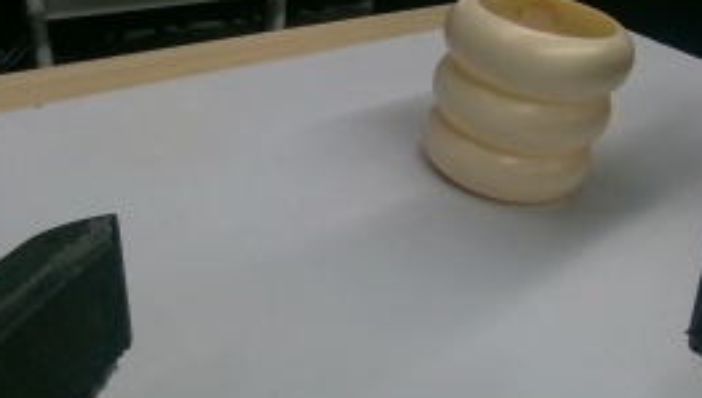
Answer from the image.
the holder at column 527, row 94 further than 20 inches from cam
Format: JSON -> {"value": false}
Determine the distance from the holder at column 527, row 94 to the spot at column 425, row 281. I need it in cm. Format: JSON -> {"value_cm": 10.8}
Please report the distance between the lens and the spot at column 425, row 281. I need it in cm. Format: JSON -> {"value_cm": 27.5}
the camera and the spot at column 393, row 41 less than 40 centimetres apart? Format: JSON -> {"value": false}
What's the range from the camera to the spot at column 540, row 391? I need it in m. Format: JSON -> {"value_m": 0.233}
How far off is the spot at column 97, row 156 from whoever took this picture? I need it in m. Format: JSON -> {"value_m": 0.321}
